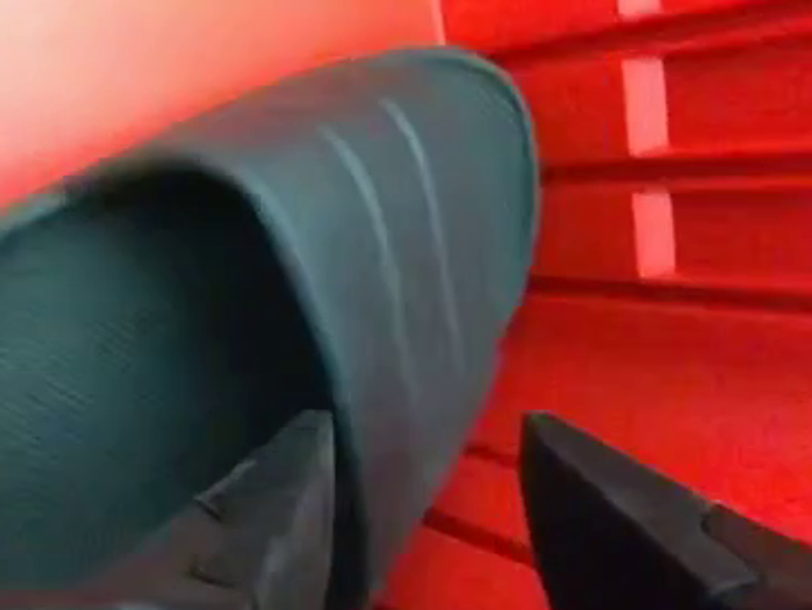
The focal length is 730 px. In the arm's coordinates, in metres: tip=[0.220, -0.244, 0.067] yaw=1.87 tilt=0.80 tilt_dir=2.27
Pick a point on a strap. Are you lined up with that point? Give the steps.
Strap: at (374, 356)
Going straight down, the gripper lands at: (373, 426)
Gap right in the image ~ 0.000 m
Gap up in the image ~ 0.011 m
Image right, in the arm's axes = (cos(yaw), sin(yaw)) = (cos(1.87), sin(1.87)) = (-0.295, 0.956)
Image up, in the arm's axes = (-sin(yaw), cos(yaw)) = (-0.956, -0.295)
Move = gap right * image right + gap up * image up = 0.000 * (-0.295, 0.956) + 0.011 * (-0.956, -0.295) = (-0.011, -0.003) m
Target = tip + move = (0.220, -0.244) + (-0.011, -0.003) = (0.209, -0.247) m
Distance to move = sqrt((-0.011)**2 + (-0.003)**2) = 0.011 m
Lined up (within 0.02 m)? 0.011 < 0.02, so yes
